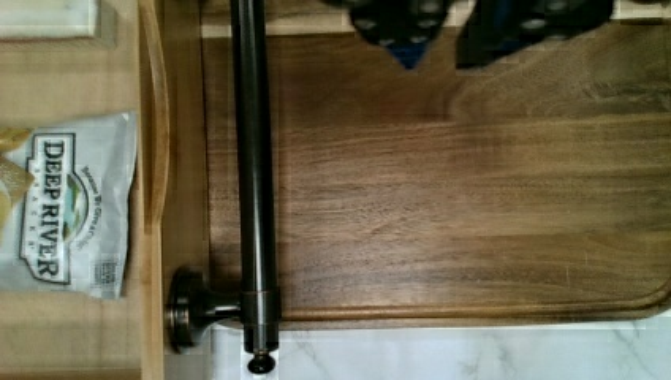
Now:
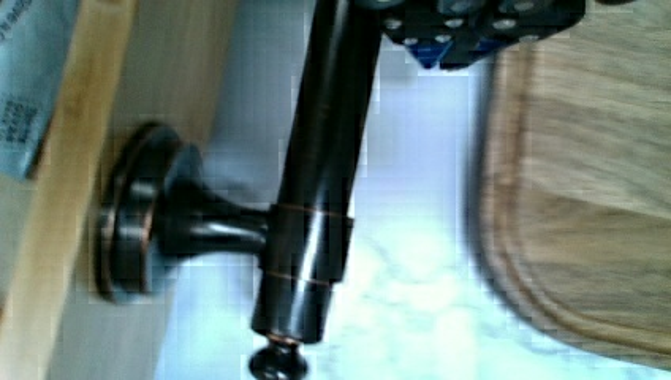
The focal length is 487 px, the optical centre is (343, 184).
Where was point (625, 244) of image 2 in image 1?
hidden
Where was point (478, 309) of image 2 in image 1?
hidden
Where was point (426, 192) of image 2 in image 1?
hidden
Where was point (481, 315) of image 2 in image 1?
hidden
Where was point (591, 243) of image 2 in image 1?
hidden
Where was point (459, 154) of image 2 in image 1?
hidden
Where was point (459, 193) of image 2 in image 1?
hidden
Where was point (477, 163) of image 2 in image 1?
hidden
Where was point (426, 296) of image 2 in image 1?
hidden
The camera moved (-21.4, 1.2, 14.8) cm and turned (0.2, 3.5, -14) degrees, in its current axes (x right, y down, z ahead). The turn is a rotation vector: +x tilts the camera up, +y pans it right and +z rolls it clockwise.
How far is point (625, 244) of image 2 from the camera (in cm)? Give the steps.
In image 1: hidden, so can't triangulate
Estimated depth ~ 21.2 cm
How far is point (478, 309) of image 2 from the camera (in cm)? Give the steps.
In image 1: hidden, so can't triangulate
Estimated depth ~ 23.0 cm
